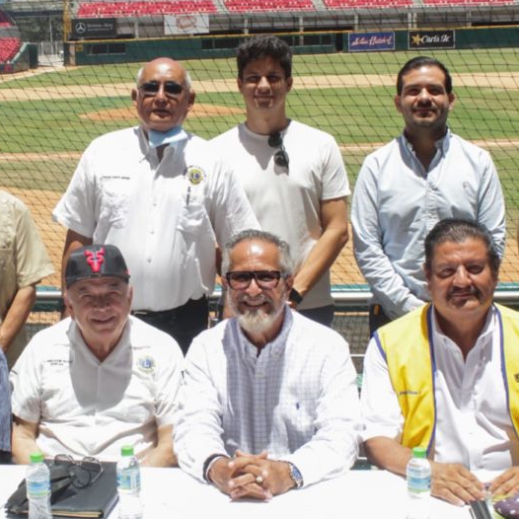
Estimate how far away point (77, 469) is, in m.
2.773
